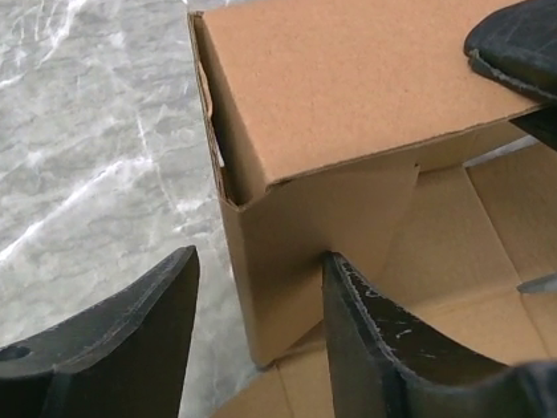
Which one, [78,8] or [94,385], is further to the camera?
[78,8]

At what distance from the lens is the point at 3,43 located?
24.6cm

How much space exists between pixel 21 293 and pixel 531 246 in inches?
8.05

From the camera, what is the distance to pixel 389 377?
65 mm

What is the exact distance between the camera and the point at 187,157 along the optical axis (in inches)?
8.94

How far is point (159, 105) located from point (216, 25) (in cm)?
11.9

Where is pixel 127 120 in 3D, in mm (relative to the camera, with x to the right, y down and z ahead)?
(-68, -40, 233)

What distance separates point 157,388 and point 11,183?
14.5 centimetres

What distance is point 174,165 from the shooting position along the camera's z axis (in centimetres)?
22.5

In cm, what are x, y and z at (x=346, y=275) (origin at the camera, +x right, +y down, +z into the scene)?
(1.6, 1.5, 12.0)

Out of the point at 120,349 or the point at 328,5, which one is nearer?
the point at 120,349

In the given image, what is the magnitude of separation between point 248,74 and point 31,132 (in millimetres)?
148

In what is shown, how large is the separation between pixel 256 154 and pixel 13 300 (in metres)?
0.135

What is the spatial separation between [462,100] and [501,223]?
0.127 m

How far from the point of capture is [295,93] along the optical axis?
11.3 cm

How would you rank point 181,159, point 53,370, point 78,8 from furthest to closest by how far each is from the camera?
point 78,8 → point 181,159 → point 53,370

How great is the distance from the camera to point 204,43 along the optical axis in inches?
5.12

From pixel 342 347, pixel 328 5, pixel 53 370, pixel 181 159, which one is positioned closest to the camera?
pixel 53 370

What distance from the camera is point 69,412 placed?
62 millimetres

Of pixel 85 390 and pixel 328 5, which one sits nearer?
pixel 85 390

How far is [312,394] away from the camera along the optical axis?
7.31 inches

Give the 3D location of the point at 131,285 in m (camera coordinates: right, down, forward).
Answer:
(-0.031, 0.016, 0.112)

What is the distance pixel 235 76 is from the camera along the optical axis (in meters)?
0.116
